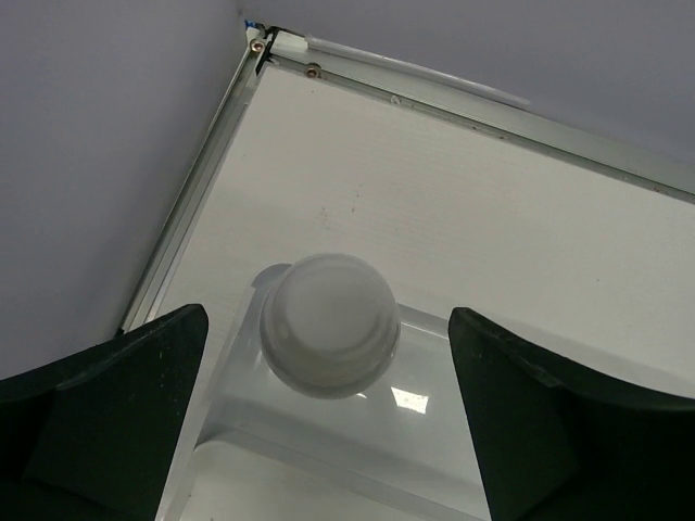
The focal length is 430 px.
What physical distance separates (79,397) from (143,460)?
3.5 centimetres

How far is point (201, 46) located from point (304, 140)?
0.290 ft

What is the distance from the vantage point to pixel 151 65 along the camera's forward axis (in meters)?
0.226

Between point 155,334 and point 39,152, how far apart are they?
0.115 metres

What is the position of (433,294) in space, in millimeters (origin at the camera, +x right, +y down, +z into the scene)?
(54, 17, 255)

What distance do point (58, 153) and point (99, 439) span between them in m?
0.147

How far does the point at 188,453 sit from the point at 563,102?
1.049 feet

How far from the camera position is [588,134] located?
30.3cm

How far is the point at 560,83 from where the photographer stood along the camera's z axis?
0.902 ft

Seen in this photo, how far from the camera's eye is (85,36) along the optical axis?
6.90 inches

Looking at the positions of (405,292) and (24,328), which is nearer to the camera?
(24,328)

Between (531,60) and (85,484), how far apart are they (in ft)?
1.000

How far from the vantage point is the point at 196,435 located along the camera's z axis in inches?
8.60

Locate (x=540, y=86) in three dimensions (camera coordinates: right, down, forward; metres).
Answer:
(0.133, -0.122, 0.284)

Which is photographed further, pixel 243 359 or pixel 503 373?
pixel 243 359

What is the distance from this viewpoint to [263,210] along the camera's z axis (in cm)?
26.3

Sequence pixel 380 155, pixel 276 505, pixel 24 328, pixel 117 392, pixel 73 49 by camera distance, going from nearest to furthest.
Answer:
pixel 117 392 → pixel 73 49 → pixel 24 328 → pixel 276 505 → pixel 380 155

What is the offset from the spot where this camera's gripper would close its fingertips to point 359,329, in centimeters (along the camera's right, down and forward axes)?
(0.9, -0.3, -5.6)

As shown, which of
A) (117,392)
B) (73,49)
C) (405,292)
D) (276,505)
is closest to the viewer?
(117,392)

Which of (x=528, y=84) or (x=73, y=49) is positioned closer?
(x=73, y=49)

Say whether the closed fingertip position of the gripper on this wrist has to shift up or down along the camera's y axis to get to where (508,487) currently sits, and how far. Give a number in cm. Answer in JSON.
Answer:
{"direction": "down", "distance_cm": 3.5}

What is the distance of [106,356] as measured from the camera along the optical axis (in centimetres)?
9.6

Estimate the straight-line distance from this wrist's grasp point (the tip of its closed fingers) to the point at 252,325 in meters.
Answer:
0.101

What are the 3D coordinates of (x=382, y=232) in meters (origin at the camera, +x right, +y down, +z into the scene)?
(0.024, -0.021, 0.264)

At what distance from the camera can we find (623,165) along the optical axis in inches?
11.74

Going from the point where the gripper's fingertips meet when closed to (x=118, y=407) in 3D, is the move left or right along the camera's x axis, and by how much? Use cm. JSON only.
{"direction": "left", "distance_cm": 4.4}

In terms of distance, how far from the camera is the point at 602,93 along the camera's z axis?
272mm
